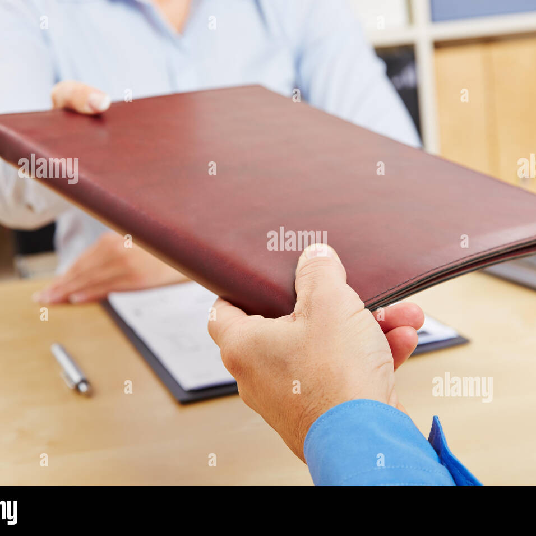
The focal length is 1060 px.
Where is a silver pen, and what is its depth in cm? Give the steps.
Pixel: (70, 370)
Edge pixels: (53, 344), (86, 394)
Span in the image = √((86 − 53)² + (394 − 344)²) = 60 px
Physical span ≈ 4.6 cm
Depth = focal length × physical span ÷ span in the image = 1060 × 4.6 ÷ 60 = 81.3 cm
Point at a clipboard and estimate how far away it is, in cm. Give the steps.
Pixel: (229, 387)
Edge pixels: (150, 363), (467, 340)
Span in the image = √((467 − 150)² + (363 − 340)²) = 318 px
Physical span ≈ 24.4 cm
Depth = focal length × physical span ÷ span in the image = 1060 × 24.4 ÷ 318 = 81.3 cm
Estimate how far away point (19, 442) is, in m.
0.728
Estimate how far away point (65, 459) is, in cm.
70.4
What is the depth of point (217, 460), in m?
0.692
